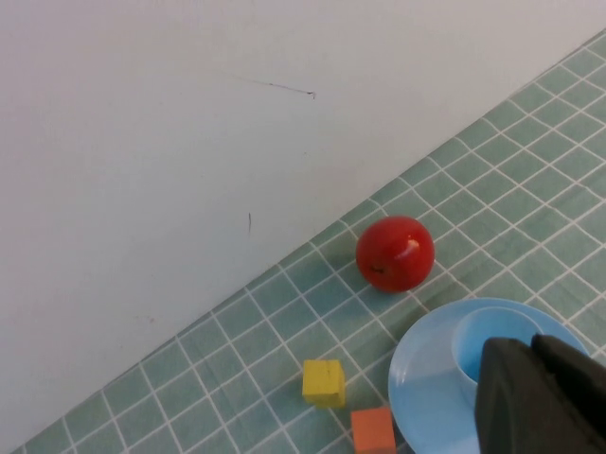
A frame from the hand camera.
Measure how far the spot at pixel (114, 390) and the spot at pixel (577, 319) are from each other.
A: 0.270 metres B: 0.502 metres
B
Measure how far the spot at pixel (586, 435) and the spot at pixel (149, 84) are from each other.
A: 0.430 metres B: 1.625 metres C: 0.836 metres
A
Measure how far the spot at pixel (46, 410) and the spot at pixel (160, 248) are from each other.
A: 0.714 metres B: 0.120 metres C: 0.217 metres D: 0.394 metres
C
